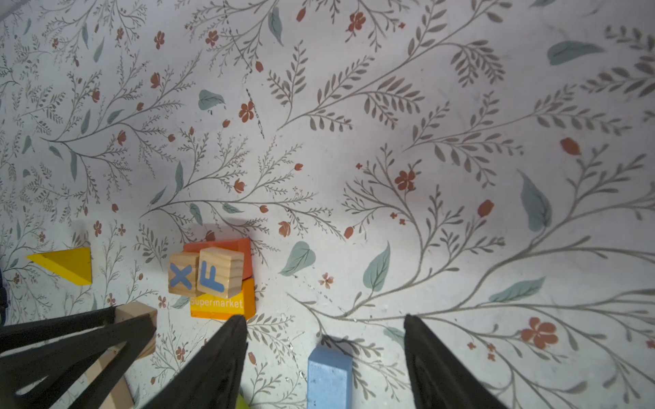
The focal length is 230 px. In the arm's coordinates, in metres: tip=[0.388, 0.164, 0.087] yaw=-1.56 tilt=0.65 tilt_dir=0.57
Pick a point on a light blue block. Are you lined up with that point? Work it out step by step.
Light blue block: at (331, 365)
Going straight down, the gripper lands at: (361, 283)
Error right in the picture ≈ -0.019 m
Error up in the picture ≈ -0.049 m
Picture right, in the arm's axes = (cos(yaw), sin(yaw)) = (cos(-1.56), sin(-1.56)) = (0.011, -1.000)
Picture up, in the arm's axes = (-sin(yaw), cos(yaw)) = (1.000, 0.011)
Move = error right × picture right + error up × picture up = -0.019 × (0.011, -1.000) + (-0.049) × (1.000, 0.011) = (-0.049, 0.018) m
New position = tip + move = (0.388, 0.164) + (-0.049, 0.018) = (0.339, 0.182) m
Distance to move = √((-0.049)² + 0.018²) = 0.052 m
Lined up (within 0.02 m)? 0.052 ≥ 0.02, so no
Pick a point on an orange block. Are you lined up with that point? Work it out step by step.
Orange block: at (208, 305)
Going straight down, the gripper lands at: (361, 283)
Error right in the picture ≈ -0.123 m
Error up in the picture ≈ -0.025 m
Picture right, in the arm's axes = (cos(yaw), sin(yaw)) = (cos(-1.56), sin(-1.56)) = (0.011, -1.000)
Picture up, in the arm's axes = (-sin(yaw), cos(yaw)) = (1.000, 0.011)
Move = error right × picture right + error up × picture up = -0.123 × (0.011, -1.000) + (-0.025) × (1.000, 0.011) = (-0.026, 0.123) m
New position = tip + move = (0.388, 0.164) + (-0.026, 0.123) = (0.362, 0.287) m
Distance to move = √((-0.026)² + 0.123²) = 0.126 m
Lined up (within 0.02 m)? 0.126 ≥ 0.02, so no
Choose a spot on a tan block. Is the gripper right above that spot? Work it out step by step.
Tan block: at (185, 259)
Going straight down, the gripper lands at: (361, 283)
Error right in the picture ≈ -0.131 m
Error up in the picture ≈ 0.013 m
Picture right, in the arm's axes = (cos(yaw), sin(yaw)) = (cos(-1.56), sin(-1.56)) = (0.011, -1.000)
Picture up, in the arm's axes = (-sin(yaw), cos(yaw)) = (1.000, 0.011)
Move = error right × picture right + error up × picture up = -0.131 × (0.011, -1.000) + 0.013 × (1.000, 0.011) = (0.012, 0.131) m
New position = tip + move = (0.388, 0.164) + (0.012, 0.131) = (0.400, 0.295) m
Distance to move = √(0.012² + 0.131²) = 0.132 m
Lined up (within 0.02 m)? 0.132 ≥ 0.02, so no
